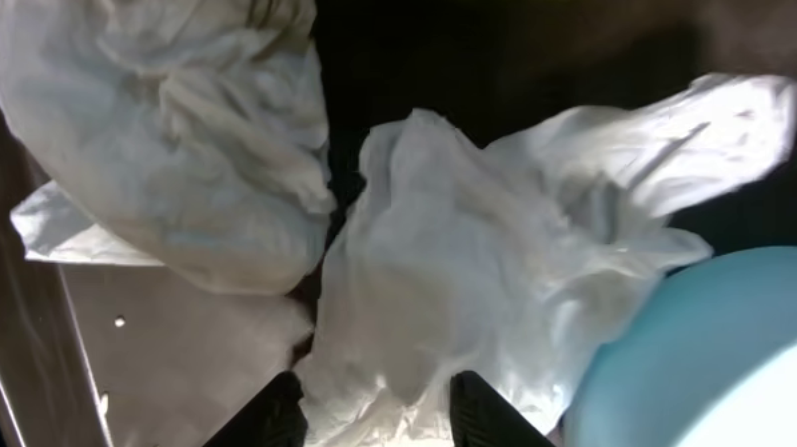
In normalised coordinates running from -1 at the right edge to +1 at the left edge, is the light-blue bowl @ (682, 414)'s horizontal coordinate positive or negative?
Negative.

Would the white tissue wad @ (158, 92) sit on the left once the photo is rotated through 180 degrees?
No.

